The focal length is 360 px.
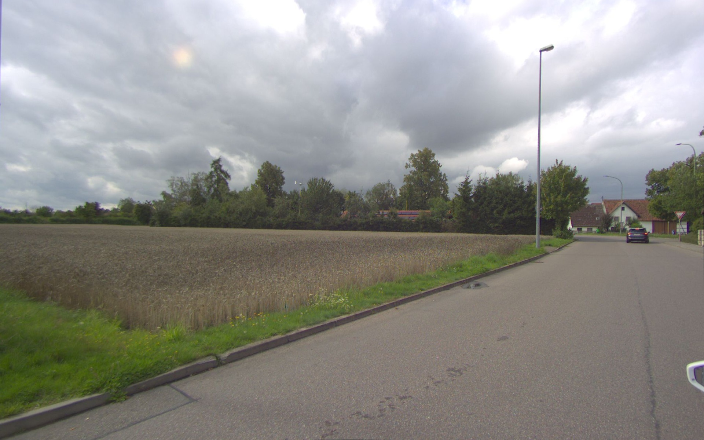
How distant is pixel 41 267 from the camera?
7.11m

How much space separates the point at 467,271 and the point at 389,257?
2.44 meters

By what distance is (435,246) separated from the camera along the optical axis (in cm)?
1575

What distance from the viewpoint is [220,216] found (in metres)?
74.1

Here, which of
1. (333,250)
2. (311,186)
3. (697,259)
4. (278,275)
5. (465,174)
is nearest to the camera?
(278,275)

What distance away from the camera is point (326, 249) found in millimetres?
12230

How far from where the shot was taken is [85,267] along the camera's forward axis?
26.3 feet

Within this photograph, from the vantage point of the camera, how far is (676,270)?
12.9 metres

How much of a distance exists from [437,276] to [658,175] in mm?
58308

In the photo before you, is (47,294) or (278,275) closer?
(47,294)

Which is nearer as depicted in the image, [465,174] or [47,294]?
[47,294]

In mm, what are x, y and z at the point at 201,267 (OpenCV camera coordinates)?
(-3718, 1041, 8731)

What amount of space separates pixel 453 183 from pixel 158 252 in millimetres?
48186

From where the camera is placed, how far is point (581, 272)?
39.4 ft

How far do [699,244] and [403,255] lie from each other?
92.6 ft

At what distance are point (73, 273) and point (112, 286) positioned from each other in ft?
5.31

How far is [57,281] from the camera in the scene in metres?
7.02

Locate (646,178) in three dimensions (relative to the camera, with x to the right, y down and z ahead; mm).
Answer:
(42311, -6096, 52292)

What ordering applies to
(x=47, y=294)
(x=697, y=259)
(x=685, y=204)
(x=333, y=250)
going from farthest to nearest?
(x=685, y=204) > (x=697, y=259) > (x=333, y=250) > (x=47, y=294)

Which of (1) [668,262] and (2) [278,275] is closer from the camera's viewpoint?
(2) [278,275]

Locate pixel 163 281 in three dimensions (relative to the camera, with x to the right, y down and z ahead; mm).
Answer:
(-3850, 1133, 7283)

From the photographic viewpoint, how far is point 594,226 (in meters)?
72.5

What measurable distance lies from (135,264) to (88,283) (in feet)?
7.49
